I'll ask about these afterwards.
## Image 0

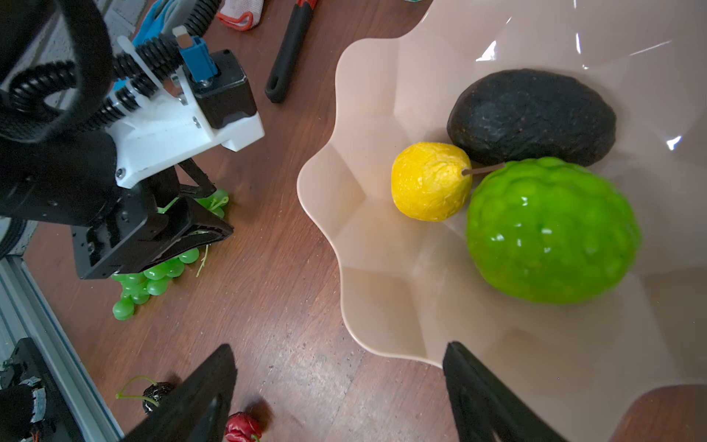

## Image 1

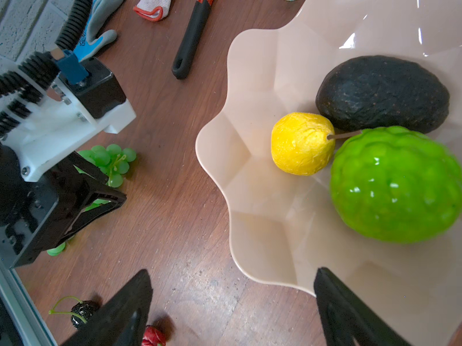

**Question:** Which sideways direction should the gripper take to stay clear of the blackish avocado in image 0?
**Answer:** left

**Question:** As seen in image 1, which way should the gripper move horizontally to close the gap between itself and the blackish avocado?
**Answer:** right

